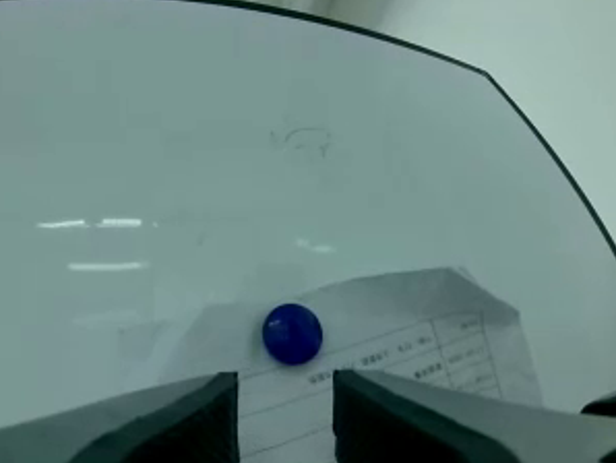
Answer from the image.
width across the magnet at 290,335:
2.8 centimetres
